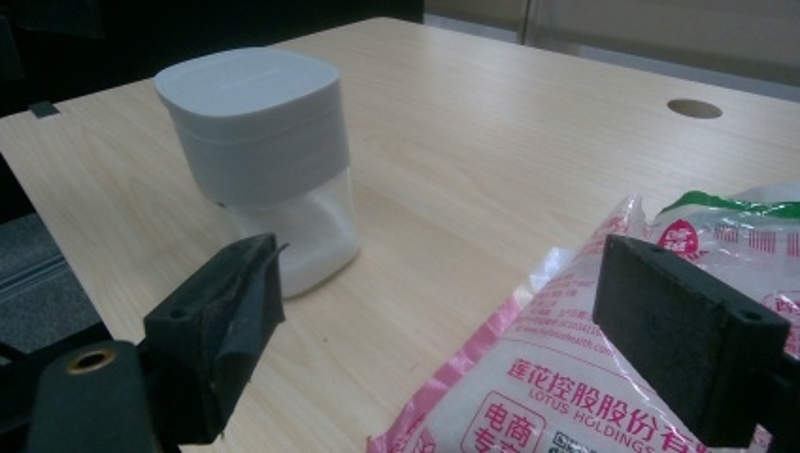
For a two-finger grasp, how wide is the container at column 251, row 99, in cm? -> ~7.4 centimeters.
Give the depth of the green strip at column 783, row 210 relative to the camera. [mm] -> ~192 millimeters.
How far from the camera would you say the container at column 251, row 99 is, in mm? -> ~172 millimeters.
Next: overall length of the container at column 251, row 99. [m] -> ~0.135 meters.
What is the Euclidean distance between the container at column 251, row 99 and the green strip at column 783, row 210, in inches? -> ~9.8 inches.
